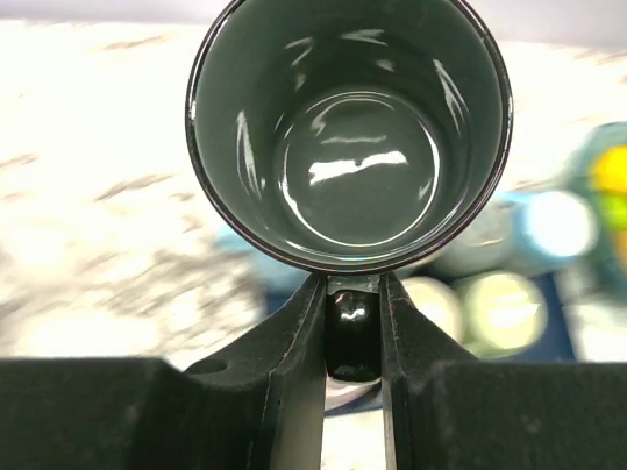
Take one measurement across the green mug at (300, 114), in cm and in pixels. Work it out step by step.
Real size ≈ 9.1 cm
Opposite edges: (186, 114), (512, 114)
Apparent size = 512 - 186 = 326 px
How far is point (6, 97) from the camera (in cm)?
46.4
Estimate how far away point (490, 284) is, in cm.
44.1
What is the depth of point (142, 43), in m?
0.525
